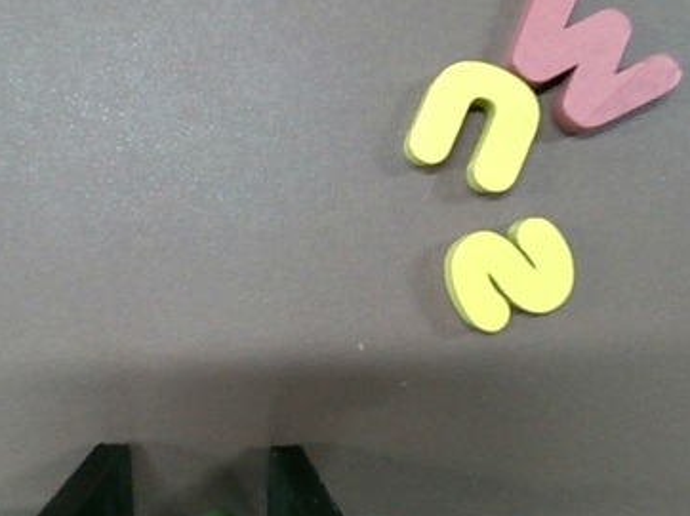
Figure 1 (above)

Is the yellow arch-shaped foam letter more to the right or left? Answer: Right.
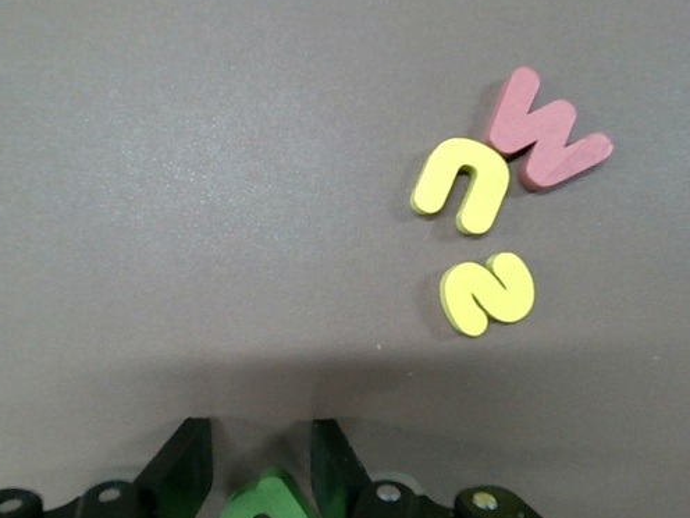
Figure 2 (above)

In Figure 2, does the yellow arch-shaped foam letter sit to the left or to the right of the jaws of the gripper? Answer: Right.
